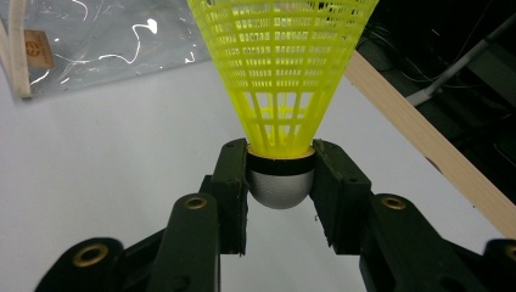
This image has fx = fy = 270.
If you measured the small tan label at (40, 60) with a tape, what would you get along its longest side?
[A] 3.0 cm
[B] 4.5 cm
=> [A]
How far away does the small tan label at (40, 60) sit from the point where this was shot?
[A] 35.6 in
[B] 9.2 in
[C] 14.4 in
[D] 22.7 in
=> [B]
